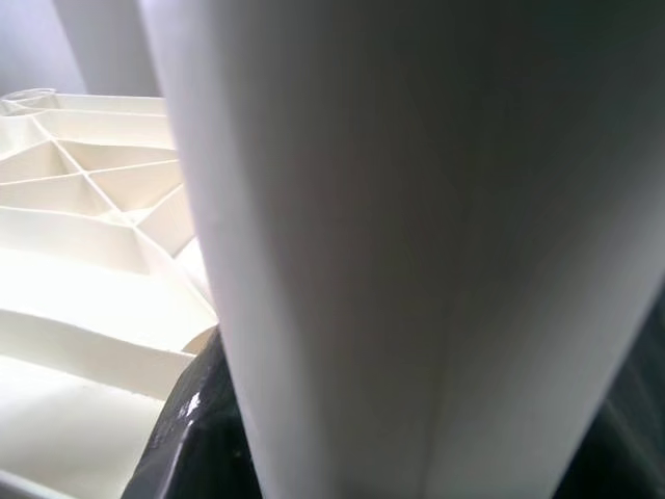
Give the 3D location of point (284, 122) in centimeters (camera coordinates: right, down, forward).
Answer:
(-0.6, -1.4, 4.9)

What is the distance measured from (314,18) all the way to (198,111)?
21 millimetres

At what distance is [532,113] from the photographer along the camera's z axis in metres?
0.04

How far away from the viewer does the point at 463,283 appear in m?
0.05

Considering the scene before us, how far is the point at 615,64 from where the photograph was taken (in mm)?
43

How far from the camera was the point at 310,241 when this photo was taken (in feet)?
0.17

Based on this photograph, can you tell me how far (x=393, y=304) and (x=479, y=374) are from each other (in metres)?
0.02

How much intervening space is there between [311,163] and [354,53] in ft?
0.04

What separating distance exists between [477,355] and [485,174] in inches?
0.96

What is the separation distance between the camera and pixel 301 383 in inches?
2.36

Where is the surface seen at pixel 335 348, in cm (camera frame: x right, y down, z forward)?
(0.0, 1.4, 5.7)

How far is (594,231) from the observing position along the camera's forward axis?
0.05m

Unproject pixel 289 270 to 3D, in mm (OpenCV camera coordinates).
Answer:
(-6, 4, 55)

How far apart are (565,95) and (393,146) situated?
0.02 m

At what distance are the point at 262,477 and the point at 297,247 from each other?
38mm

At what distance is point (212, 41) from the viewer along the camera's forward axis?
5.0 cm

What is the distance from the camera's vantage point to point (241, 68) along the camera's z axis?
49 mm

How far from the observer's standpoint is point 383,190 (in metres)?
0.05
